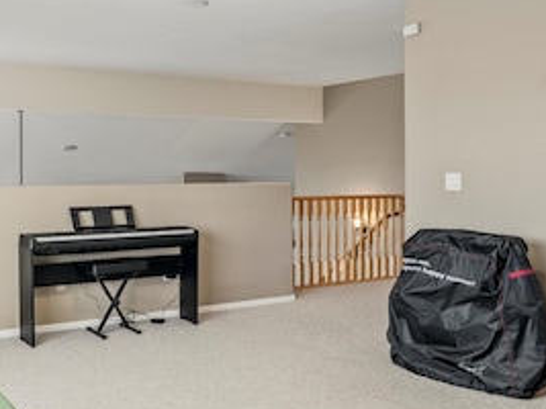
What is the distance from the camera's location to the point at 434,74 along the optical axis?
14.1ft

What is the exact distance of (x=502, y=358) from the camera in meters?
3.66

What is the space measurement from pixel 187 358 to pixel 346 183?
5.78 m

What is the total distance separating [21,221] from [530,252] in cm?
344

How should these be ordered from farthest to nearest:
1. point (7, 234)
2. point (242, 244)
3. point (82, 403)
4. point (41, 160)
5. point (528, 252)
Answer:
point (41, 160) > point (242, 244) > point (7, 234) > point (528, 252) > point (82, 403)

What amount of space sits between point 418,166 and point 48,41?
328 centimetres

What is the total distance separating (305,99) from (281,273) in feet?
10.3

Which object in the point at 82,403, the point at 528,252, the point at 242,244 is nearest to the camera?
the point at 82,403

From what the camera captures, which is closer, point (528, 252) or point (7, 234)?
point (528, 252)

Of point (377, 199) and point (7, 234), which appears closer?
point (7, 234)

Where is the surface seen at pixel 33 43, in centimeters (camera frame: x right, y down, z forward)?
(-212, -142, 548)

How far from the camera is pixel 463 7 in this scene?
4.10m

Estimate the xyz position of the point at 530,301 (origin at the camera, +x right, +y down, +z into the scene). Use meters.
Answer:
(1.31, 0.49, 3.60)

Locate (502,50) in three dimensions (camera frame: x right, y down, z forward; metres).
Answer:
(1.31, -0.91, 3.95)

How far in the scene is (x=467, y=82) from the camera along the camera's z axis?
13.6 ft

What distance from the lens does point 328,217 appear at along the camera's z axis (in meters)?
7.12

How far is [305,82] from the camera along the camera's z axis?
325 inches

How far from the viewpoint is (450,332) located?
151 inches

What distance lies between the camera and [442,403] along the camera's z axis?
11.5 ft

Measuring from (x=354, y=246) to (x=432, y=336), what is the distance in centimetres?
343

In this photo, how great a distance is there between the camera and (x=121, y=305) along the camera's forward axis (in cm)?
518

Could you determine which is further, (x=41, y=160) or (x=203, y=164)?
(x=203, y=164)

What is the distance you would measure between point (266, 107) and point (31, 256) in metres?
4.32
